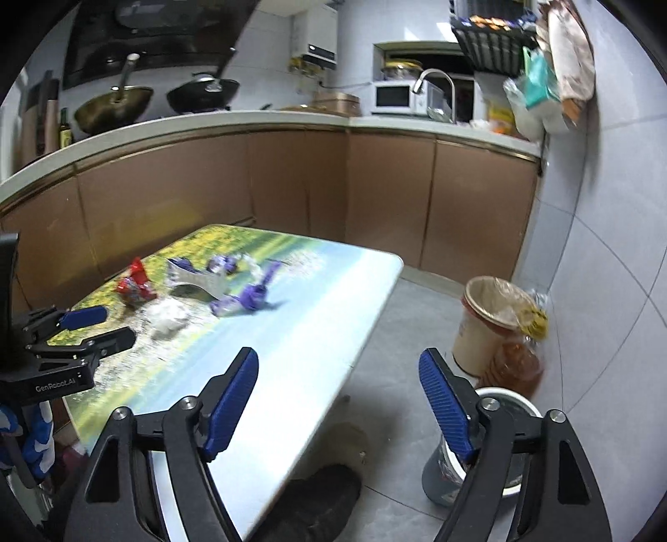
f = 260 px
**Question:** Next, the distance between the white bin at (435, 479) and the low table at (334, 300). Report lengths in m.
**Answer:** About 0.474 m apart.

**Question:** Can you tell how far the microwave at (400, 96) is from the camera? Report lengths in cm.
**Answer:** The microwave at (400, 96) sits about 131.8 cm away.

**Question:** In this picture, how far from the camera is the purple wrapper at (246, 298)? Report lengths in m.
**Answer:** Roughly 0.355 m.

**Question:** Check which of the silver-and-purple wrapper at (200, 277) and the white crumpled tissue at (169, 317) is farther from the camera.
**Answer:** The silver-and-purple wrapper, it's more distant.

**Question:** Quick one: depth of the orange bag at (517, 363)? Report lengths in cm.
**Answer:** 55.5 cm or so.

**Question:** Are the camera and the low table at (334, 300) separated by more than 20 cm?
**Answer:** Yes.

